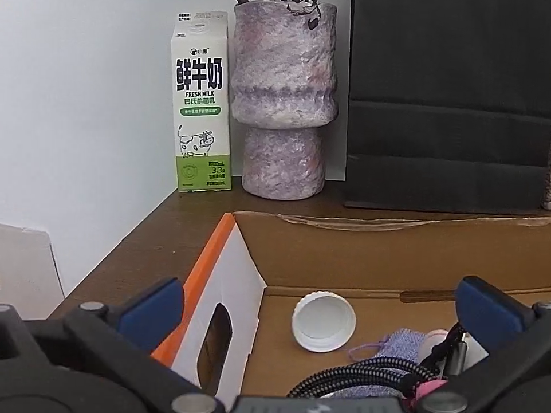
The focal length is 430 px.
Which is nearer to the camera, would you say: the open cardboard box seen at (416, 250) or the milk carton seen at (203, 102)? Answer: the open cardboard box
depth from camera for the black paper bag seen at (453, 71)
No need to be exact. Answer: 47 cm
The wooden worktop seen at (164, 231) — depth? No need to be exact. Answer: 45 cm
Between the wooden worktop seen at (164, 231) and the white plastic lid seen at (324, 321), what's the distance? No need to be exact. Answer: 25 cm
